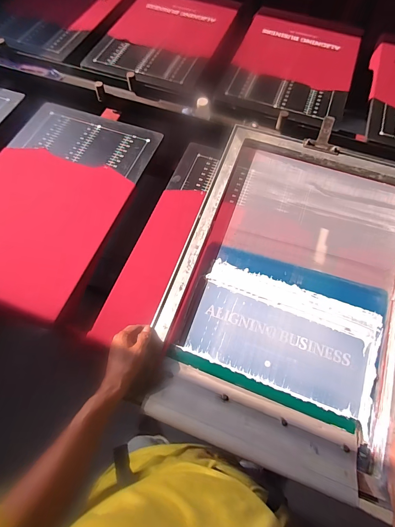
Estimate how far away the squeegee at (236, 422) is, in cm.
49.8
